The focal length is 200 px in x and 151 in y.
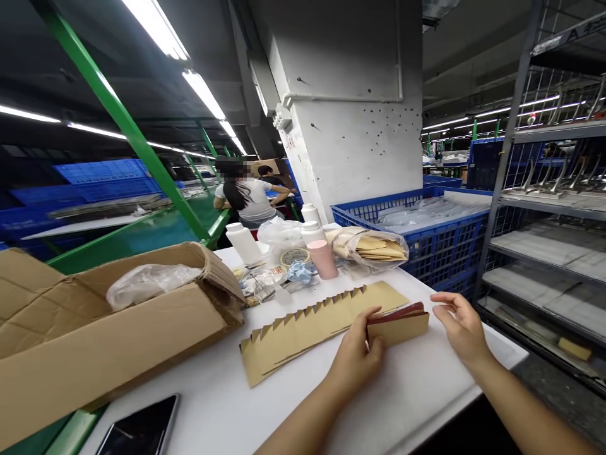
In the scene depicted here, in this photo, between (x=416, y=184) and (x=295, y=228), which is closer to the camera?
(x=295, y=228)

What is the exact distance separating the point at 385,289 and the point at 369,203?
34.12 inches

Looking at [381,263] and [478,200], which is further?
[478,200]

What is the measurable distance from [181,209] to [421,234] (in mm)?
1107

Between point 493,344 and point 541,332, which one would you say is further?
point 541,332

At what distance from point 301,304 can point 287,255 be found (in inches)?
9.25

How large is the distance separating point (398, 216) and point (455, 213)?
0.286 metres

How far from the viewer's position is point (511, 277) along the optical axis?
70.2 cm

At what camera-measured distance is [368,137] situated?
1.038 meters

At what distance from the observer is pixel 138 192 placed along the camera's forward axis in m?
2.918

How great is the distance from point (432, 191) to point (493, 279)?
2.847 ft

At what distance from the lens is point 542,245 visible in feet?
1.781

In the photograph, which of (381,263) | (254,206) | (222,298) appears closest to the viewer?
(222,298)

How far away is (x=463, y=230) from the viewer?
25.80 inches

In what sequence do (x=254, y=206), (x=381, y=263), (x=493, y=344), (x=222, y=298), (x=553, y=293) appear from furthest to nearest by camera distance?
1. (x=254, y=206)
2. (x=553, y=293)
3. (x=381, y=263)
4. (x=222, y=298)
5. (x=493, y=344)

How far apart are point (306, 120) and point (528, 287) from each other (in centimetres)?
141.4

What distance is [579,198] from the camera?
14.94 inches

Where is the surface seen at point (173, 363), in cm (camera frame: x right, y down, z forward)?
(-20.9, 31.2, 44.2)

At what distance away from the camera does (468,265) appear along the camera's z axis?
792 millimetres

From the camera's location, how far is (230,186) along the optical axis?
1907 mm

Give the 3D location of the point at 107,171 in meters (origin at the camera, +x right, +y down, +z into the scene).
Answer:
(-1.939, -0.788, 2.900)

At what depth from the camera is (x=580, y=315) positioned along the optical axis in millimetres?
459

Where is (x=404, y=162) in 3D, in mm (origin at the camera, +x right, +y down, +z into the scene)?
(608, -537, 1121)
